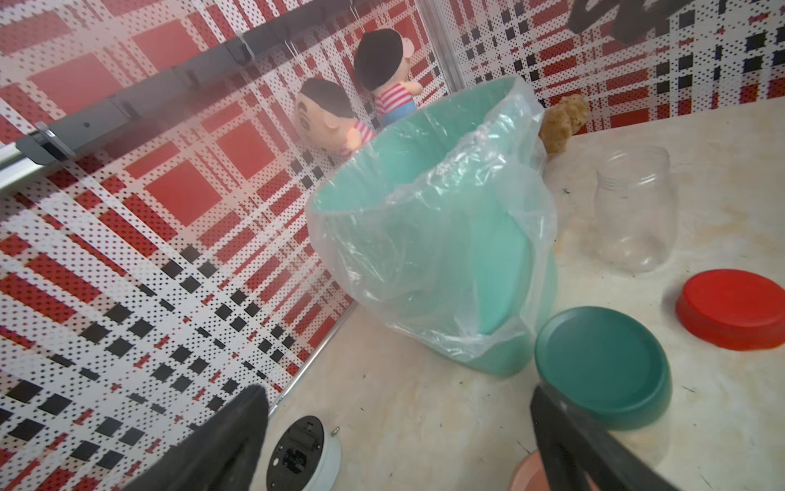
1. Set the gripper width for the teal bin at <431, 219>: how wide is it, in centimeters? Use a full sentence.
The breadth of the teal bin at <431, 219> is about 22.3 centimeters.
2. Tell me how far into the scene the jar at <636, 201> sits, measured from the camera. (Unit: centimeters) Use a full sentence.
The distance between the lens and the jar at <636, 201> is 29.5 centimeters.
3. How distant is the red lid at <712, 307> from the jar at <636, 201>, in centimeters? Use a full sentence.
Going straight from the jar at <636, 201> to the red lid at <712, 307> covers 11.2 centimeters.
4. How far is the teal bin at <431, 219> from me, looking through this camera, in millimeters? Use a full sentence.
Measured from the camera, the teal bin at <431, 219> is 181 millimeters away.
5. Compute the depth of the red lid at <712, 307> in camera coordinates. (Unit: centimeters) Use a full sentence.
The red lid at <712, 307> has a depth from the camera of 25.6 centimeters.
